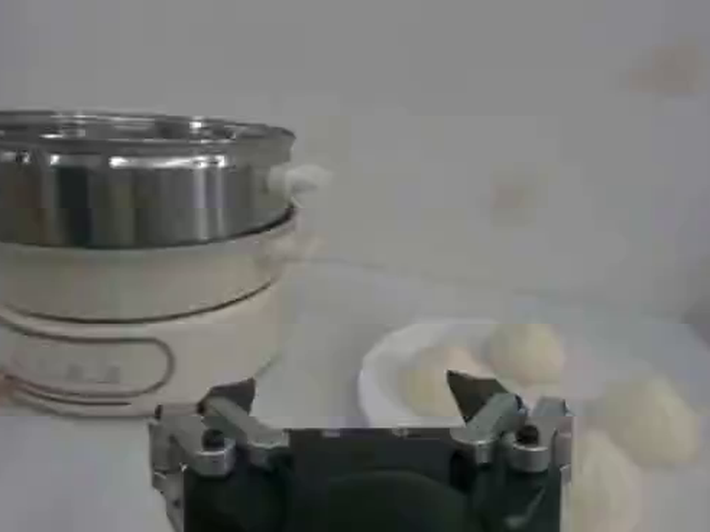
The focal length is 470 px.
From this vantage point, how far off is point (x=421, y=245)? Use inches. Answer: Roughly 29.3 in from the viewpoint.
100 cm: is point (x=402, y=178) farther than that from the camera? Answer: no
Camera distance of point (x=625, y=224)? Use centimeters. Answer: 68.8 cm, roughly.
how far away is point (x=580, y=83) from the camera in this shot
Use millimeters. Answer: It's roughly 638 mm from the lens.
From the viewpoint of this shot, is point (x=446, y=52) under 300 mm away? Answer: no
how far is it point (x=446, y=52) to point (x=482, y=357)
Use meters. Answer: They're about 0.418 m apart.
